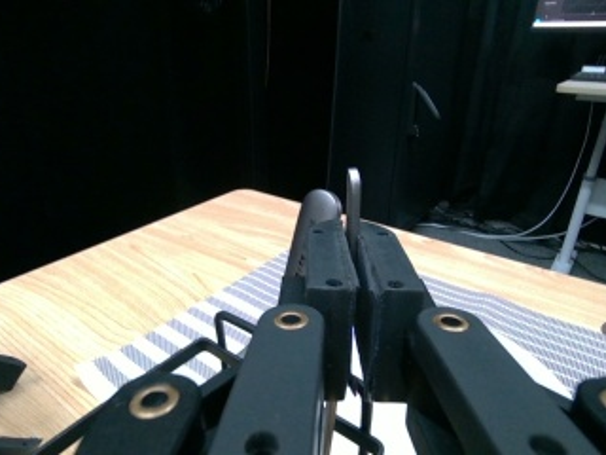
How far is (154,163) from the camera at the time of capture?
1.341 m

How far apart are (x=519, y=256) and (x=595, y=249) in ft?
1.144

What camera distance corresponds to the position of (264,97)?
1.485m

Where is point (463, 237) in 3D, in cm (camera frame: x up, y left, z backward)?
(-4.8, -72.9, -185.6)

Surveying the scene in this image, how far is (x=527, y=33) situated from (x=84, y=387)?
1950 mm

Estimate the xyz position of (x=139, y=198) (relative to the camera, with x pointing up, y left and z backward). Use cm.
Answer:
(9.4, 52.4, -132.9)

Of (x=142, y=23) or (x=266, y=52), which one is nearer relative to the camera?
(x=142, y=23)

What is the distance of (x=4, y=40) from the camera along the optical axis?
3.099 ft

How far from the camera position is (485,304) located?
0.396 m

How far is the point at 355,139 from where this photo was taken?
61.24 inches

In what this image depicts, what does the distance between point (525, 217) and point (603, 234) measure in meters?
0.317

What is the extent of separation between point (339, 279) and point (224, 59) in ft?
4.901

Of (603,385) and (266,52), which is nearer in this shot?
(603,385)

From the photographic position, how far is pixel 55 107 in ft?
3.496

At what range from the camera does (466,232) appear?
1.907m

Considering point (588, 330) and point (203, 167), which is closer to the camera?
point (588, 330)

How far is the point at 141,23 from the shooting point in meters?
1.189
